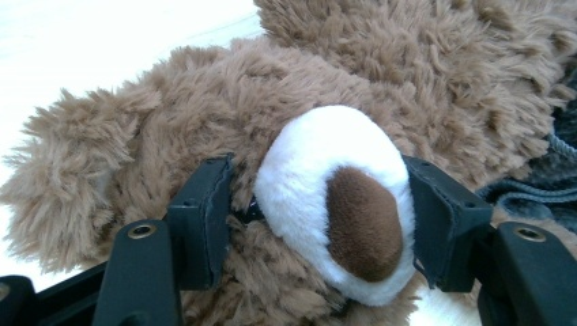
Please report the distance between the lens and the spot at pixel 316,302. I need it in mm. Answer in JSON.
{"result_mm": 87}

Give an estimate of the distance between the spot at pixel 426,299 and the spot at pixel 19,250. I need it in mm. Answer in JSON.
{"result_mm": 193}

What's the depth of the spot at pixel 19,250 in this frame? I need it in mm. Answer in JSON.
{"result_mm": 112}

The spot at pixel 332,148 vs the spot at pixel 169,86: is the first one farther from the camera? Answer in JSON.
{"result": false}

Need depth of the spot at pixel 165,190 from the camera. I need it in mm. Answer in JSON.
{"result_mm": 105}

